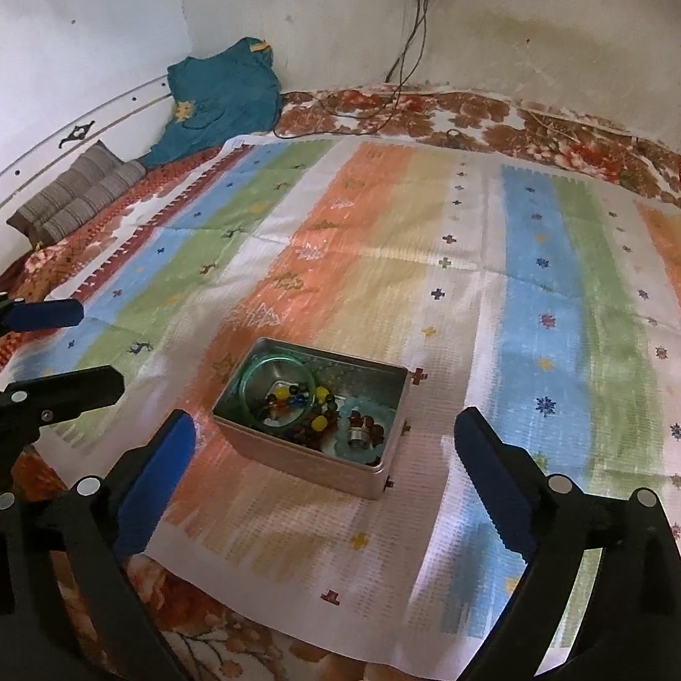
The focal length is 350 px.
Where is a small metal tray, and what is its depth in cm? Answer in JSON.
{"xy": [345, 375], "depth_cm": 30.0}
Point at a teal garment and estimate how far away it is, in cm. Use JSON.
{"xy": [226, 95], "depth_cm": 89.6}
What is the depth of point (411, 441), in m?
0.29
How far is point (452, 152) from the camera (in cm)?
67.1
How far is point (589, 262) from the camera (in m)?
0.41
